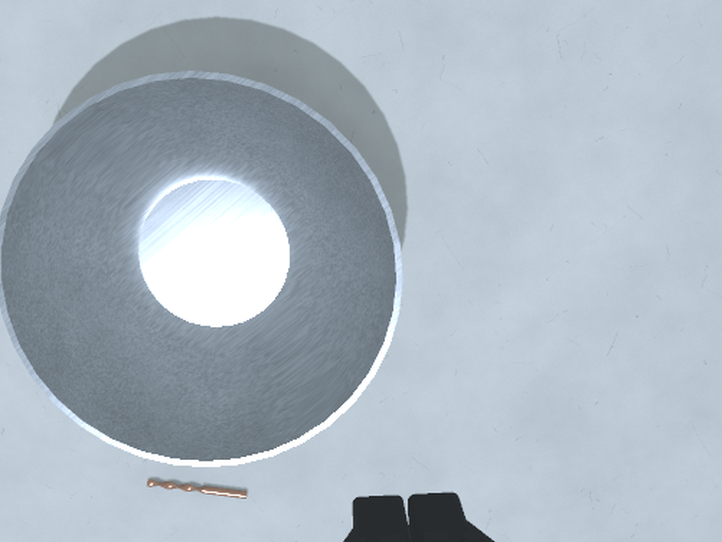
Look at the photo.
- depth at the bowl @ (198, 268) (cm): 44.2
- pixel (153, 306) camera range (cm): 44.5
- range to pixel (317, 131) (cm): 38.5
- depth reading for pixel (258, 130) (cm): 40.7
